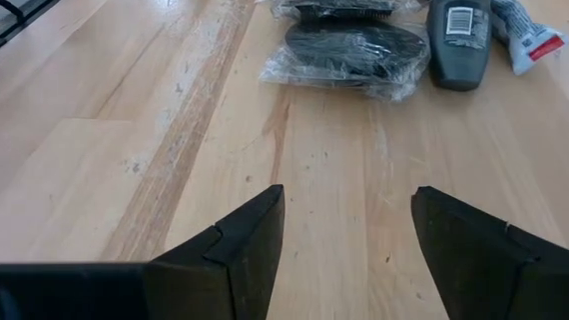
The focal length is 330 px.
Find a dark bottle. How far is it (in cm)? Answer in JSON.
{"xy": [459, 28], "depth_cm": 22.3}
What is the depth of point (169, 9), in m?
0.295
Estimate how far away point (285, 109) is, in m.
0.212
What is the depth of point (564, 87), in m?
0.231
